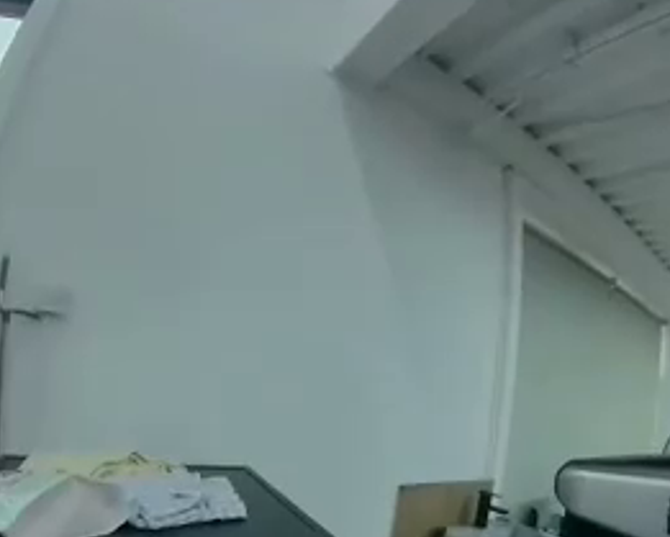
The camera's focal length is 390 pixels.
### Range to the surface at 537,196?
242.0 centimetres

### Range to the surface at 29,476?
36.8 centimetres

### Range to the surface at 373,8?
144.0 centimetres

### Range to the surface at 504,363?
192.0 centimetres

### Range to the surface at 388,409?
146.3 centimetres

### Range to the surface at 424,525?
143.5 centimetres

